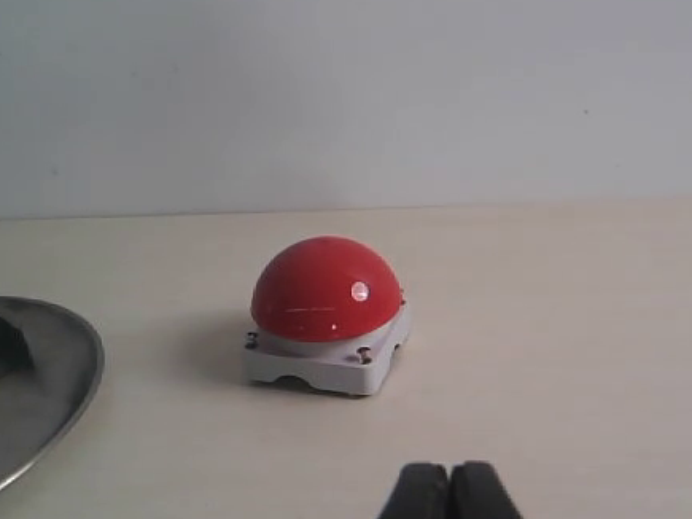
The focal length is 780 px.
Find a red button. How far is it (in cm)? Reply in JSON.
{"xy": [328, 288], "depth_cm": 44.4}
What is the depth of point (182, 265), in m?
0.615
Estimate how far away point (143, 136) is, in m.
0.665
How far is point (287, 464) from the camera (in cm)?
41.0
